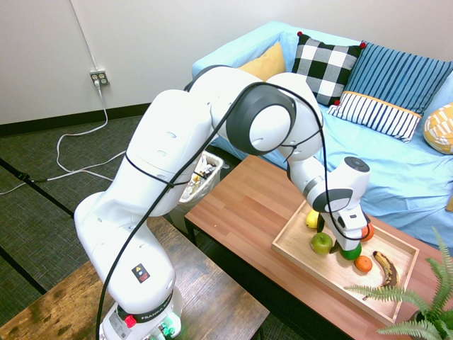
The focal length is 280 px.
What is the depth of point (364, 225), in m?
0.75
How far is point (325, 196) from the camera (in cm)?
67.8
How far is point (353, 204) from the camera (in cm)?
75.3
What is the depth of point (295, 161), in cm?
56.1
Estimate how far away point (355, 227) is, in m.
0.74
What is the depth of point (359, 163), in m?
0.69
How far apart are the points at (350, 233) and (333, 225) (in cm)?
9.0
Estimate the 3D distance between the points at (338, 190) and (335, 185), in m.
0.01
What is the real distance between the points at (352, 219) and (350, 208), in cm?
3.1
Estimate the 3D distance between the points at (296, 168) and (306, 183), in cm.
5.2
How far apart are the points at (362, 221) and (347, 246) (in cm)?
8.7
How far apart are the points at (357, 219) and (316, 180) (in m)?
0.17
